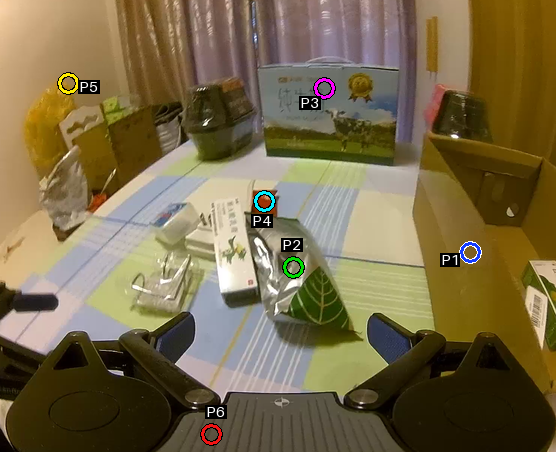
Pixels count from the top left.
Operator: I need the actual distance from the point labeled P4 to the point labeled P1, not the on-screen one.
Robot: 0.301 m
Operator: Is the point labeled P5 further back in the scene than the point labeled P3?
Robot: Yes
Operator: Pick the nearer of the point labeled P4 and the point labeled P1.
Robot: The point labeled P1
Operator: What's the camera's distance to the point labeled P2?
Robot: 0.267 m
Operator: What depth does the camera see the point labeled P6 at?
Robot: 0.042 m
